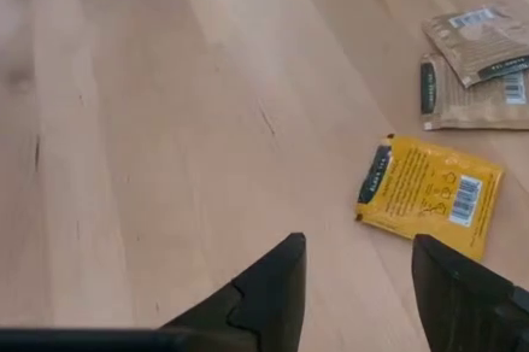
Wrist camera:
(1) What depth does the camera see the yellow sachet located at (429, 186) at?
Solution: I'd estimate 23.2 centimeters.
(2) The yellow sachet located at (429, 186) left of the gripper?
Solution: no
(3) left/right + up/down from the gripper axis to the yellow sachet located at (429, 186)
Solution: It's 5.3 centimeters to the right and 2.1 centimeters down in the gripper's frame.
